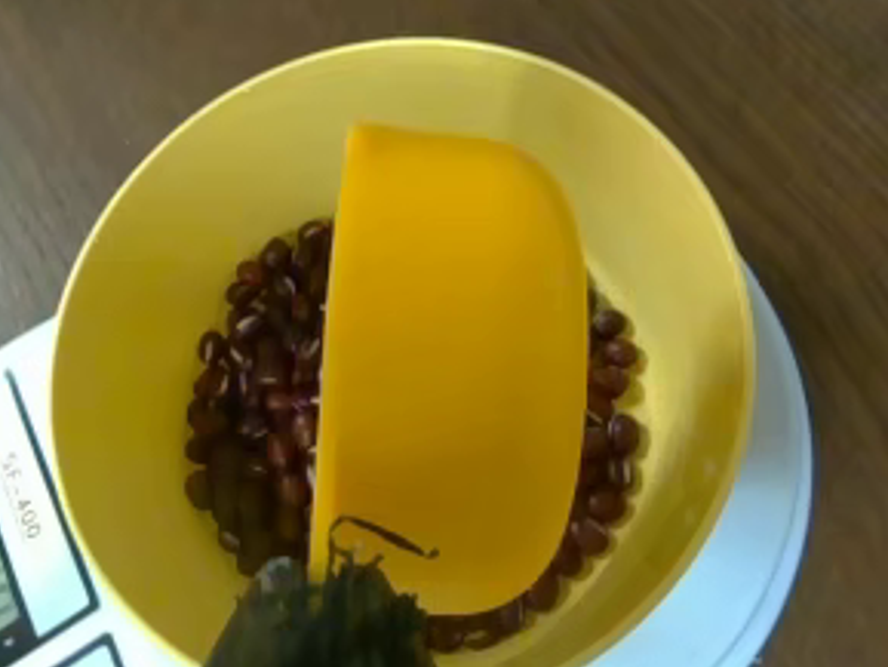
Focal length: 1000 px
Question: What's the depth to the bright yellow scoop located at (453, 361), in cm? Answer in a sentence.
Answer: The bright yellow scoop located at (453, 361) is at a depth of 12 centimetres.

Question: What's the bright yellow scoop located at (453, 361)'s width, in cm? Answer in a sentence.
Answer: The estimated width of the bright yellow scoop located at (453, 361) is 3 centimetres.

